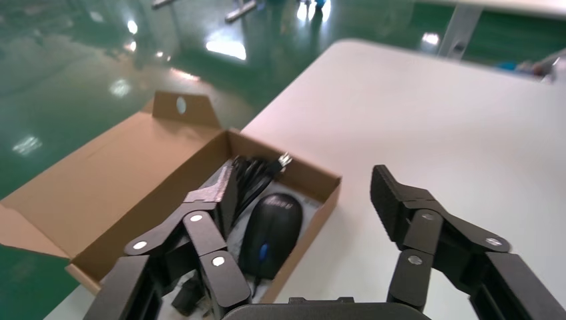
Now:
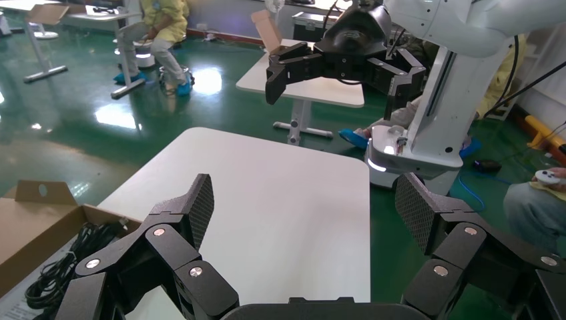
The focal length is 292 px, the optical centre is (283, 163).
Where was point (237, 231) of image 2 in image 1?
[437, 192]
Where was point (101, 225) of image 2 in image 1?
[254, 161]
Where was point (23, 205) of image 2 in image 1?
[161, 122]
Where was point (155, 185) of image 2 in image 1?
[307, 112]
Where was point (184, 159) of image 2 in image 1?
[338, 81]
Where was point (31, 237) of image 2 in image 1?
[172, 166]
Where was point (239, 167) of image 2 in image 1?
[418, 97]
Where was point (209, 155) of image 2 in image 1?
[372, 77]
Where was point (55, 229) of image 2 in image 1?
[197, 158]
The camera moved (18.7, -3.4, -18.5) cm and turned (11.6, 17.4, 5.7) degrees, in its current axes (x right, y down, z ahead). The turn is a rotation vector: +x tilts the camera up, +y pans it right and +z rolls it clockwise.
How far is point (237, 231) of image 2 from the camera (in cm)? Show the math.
In image 1: (437, 192)
Lens distortion: small
With the camera's turn undone = (437, 192) rotated by (-11.6, -17.4, -5.7) degrees = (344, 237)
Parallax in x = 344 - 237 = 107 px
Pixels from centre = 344 - 283 = 61 px
Depth = (focal length * move right - pixels from centre * move ahead) / parallax = (292 * 18.7 - 61 * (-18.5)) / 107 = (5460.4 - (-1128.5)) / 107 = 6588.9 / 107 = 61.6 cm
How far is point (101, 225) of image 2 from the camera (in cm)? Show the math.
In image 1: (254, 161)
Lens distortion: small
With the camera's turn undone = (254, 161) rotated by (-11.6, -17.4, -5.7) degrees = (160, 232)
Parallax in x = 160 - 101 = 59 px
Pixels from centre = 160 - 283 = -123 px
Depth = (focal length * move right - pixels from centre * move ahead) / parallax = (292 * 18.7 - (-123) * (-18.5)) / 59 = (5460.4 - 2275.5) / 59 = 3184.9 / 59 = 54.0 cm
